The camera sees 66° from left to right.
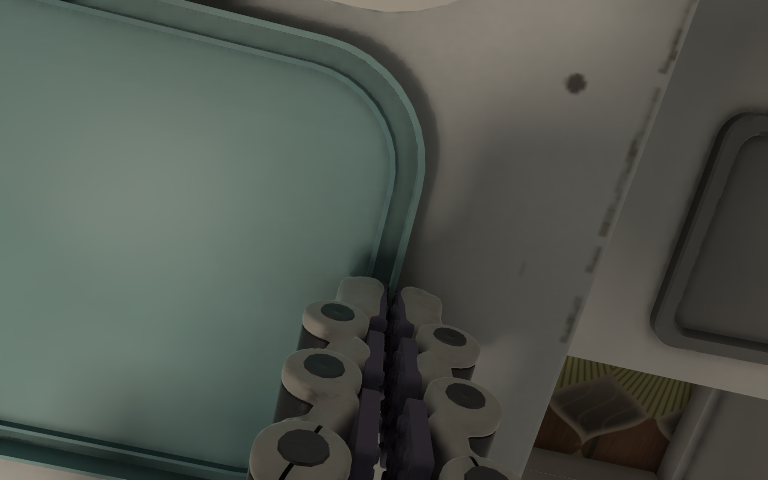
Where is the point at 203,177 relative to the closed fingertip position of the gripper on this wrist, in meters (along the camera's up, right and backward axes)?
(0.043, -0.046, -0.006)

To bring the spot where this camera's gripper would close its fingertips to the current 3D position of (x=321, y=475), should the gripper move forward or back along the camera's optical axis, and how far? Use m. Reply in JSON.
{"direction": "back", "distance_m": 0.065}

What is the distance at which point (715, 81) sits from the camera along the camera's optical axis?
1.441ft

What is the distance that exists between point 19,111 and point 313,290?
8.7cm

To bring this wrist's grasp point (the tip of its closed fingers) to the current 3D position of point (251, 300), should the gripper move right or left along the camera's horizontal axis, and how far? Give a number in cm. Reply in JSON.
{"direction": "left", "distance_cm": 3.6}

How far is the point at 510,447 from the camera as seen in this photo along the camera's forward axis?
0.603 feet

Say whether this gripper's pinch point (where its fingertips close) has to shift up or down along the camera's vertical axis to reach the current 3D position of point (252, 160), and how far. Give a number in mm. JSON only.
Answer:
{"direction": "up", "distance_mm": 48}

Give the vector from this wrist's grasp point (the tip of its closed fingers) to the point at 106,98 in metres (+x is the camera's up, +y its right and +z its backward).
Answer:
(0.063, -0.069, 0.000)

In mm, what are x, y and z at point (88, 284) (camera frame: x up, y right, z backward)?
(-12, -81, -162)

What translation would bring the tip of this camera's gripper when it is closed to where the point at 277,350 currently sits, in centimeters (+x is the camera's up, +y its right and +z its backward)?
(-0.4, -3.0, -2.1)

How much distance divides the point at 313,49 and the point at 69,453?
5.51 inches

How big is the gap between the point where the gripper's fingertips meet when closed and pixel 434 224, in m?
0.04

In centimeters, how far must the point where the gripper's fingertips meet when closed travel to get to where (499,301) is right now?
4.1

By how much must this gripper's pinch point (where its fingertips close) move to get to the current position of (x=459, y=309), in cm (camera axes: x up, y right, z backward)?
(0.7, 2.2, -2.3)

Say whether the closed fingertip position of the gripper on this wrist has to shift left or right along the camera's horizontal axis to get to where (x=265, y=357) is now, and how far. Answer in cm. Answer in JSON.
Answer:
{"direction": "left", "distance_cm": 3.3}

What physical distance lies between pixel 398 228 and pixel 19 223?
0.331ft

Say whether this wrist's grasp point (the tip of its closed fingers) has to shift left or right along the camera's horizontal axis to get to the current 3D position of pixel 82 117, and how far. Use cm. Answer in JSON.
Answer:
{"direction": "left", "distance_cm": 7.5}

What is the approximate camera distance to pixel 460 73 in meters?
0.15

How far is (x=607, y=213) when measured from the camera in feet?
0.53

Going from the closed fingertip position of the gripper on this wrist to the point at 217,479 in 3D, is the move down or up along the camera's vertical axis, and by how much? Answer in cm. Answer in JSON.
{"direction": "down", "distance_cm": 4.6}
